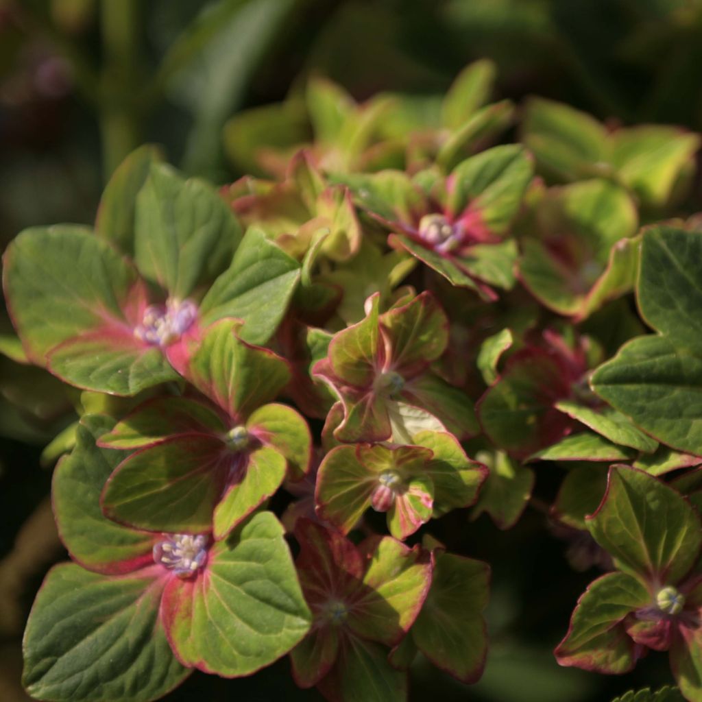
Q1. Kindly provide the distance between the red-tinged leaf seen at (x=238, y=603) and the tiny fertile floret seen at (x=166, y=322).
a: 2.6 in
b: 1.7 in
c: 1.1 in
d: 4.0 in
A1. b: 1.7 in

Q2. Set the gripper width for the red-tinged leaf seen at (x=238, y=603): how wide is it in inches?
A2. 0.8 in.

Q3. Distance of the red-tinged leaf seen at (x=238, y=603) from the lens?
a: 9.1 in
b: 6.5 in
A3. b: 6.5 in

